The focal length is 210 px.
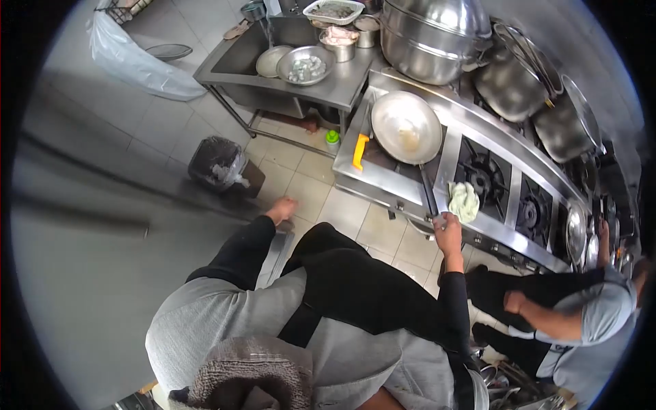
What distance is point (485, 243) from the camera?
0.807 metres

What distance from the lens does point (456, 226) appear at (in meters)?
0.509

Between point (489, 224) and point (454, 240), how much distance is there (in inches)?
14.92

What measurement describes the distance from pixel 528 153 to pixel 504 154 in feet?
0.736

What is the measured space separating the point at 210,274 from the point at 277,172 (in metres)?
1.433

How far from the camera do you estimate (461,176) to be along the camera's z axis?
72.5 cm

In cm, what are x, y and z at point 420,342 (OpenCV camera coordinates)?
(10.5, 16.6, 20.6)

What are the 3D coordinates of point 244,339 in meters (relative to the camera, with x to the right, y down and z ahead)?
(-0.060, 0.087, 0.110)

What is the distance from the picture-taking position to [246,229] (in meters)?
0.441

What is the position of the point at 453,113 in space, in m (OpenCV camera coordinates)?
(0.531, -0.426, 0.757)

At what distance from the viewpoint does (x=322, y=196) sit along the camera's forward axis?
151.2cm

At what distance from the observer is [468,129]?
743 millimetres

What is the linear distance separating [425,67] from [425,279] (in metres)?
1.302

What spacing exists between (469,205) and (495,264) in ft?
3.584

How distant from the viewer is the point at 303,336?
16.4 centimetres

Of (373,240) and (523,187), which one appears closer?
(523,187)

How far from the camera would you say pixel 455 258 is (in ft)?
1.539

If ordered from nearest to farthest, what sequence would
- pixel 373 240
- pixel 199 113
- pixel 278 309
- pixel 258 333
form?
1. pixel 258 333
2. pixel 278 309
3. pixel 199 113
4. pixel 373 240

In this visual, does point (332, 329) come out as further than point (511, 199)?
No

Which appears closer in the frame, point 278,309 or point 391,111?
point 278,309

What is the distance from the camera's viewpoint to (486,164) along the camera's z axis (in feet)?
2.444

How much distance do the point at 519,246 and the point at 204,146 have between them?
6.029ft

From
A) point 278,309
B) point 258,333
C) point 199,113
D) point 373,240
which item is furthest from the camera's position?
point 373,240
